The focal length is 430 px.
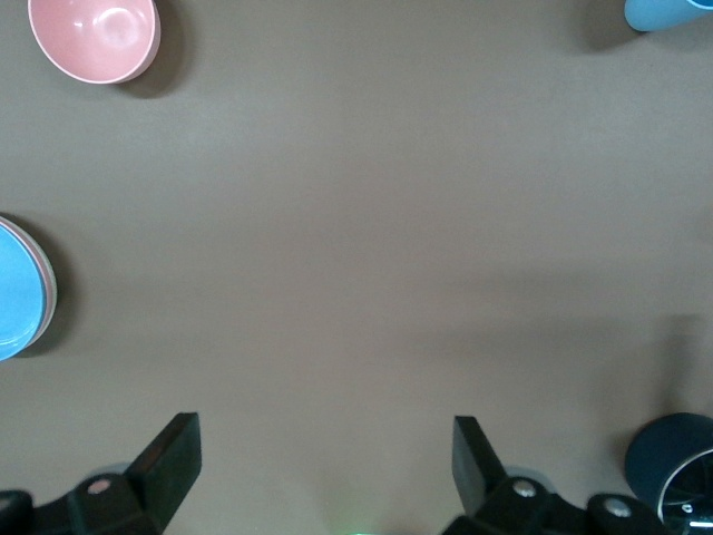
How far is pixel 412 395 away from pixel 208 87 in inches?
18.98

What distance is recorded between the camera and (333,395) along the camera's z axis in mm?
607

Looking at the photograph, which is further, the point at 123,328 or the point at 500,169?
the point at 123,328

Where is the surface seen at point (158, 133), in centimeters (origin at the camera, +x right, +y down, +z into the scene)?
(-25.0, -17.0, 53.5)

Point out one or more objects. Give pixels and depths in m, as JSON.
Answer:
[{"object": "blue plate", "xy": [18, 293], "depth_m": 0.568}]

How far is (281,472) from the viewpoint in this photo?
635 millimetres

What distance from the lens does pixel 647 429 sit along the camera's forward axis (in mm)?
600

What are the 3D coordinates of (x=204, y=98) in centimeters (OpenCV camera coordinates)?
(-19.0, -20.9, 52.5)

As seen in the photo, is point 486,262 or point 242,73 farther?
point 486,262

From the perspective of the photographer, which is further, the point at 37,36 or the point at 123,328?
the point at 123,328

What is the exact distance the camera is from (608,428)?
0.613m

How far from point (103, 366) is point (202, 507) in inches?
10.29

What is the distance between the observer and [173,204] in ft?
1.813

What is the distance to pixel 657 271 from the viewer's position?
0.564 meters

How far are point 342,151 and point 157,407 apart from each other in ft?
1.459

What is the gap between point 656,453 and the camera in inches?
22.18

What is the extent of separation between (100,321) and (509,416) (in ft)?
1.925

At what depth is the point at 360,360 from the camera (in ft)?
1.953
